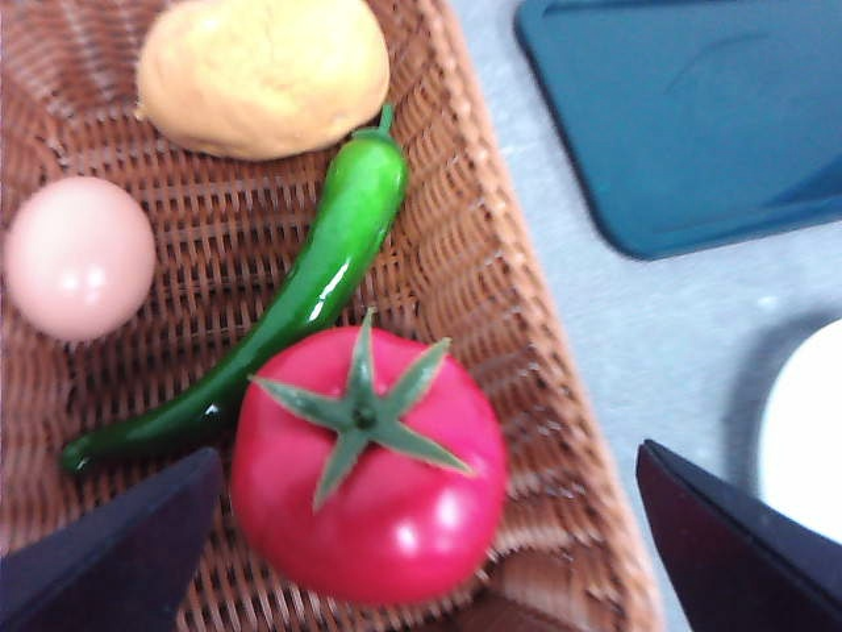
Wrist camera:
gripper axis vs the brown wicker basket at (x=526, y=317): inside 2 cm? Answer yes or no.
no

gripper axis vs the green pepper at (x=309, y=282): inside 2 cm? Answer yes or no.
no

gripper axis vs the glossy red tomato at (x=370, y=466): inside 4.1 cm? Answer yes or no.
yes

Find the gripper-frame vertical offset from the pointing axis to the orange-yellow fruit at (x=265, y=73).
It's 7.7 cm up.

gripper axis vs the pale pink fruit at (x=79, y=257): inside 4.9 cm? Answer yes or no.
no

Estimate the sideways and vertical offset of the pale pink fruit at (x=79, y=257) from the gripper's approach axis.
Move the gripper 11.2 cm left and 2.2 cm up.

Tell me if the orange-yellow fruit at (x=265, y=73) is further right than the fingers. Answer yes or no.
no

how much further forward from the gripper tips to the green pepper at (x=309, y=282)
About 9.7 cm along the axis.

